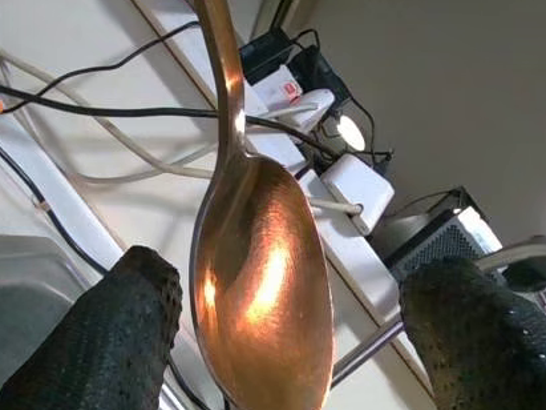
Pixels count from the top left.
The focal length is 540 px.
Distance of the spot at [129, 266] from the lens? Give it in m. 0.093 m.
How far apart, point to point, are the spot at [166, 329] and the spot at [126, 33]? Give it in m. 0.528 m.
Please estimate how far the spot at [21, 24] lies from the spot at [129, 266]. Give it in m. 0.529 m.
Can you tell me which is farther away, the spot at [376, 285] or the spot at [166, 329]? The spot at [376, 285].
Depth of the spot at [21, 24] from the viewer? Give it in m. 0.531 m.
